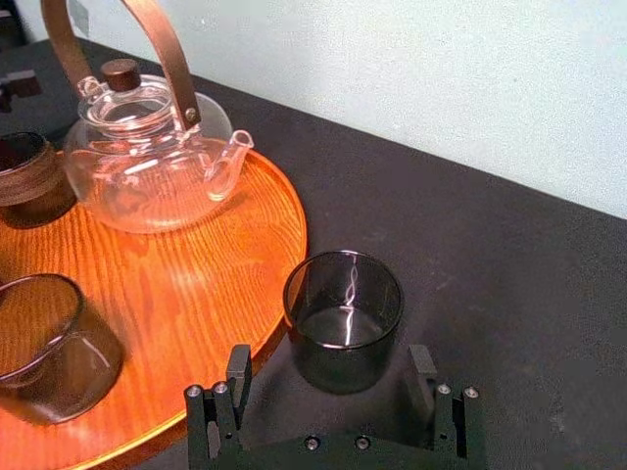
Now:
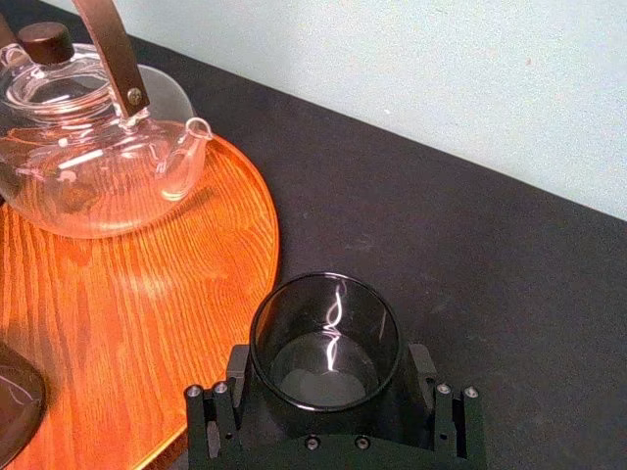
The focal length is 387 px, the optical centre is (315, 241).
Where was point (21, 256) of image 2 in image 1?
[90, 247]
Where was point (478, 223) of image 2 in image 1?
[477, 217]
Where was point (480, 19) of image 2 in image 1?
[472, 45]
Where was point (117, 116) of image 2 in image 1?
[174, 131]
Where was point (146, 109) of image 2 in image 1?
[197, 125]
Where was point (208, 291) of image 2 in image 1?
[248, 274]
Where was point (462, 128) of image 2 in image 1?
[462, 138]
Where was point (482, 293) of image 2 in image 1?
[481, 273]
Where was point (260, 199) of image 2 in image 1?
[288, 200]
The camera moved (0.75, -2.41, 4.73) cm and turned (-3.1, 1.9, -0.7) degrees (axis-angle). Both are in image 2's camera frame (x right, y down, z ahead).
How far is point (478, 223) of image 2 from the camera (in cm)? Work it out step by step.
Same point in image 1: (477, 217)
Lens distortion: small
Corrected for the turn = (477, 217) rotated by (3.1, -1.9, 0.7) degrees = (463, 198)
Disparity in y = 198 - 223 = -25 px
Pixels from centre = 198 - 241 = -43 px
Depth = (focal length · move down - pixels from centre · move ahead) / disparity = (387 · (-2.41) - (-43) · 4.73) / (-25) = (-932.67 - (-203.39)) / (-25) = -729.28 / (-25) = 29.2 cm
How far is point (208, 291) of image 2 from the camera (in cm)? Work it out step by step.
Same point in image 1: (248, 274)
Lens distortion: small
Corrected for the turn = (248, 274) rotated by (3.1, -1.9, 0.7) degrees = (235, 252)
Disparity in y = 252 - 291 = -39 px
Pixels from centre = 252 - 241 = 11 px
Depth = (focal length · move down - pixels from centre · move ahead) / disparity = (387 · (-2.41) - 11 · 4.73) / (-39) = (-932.67 - 52.03) / (-39) = -984.7 / (-39) = 25.2 cm
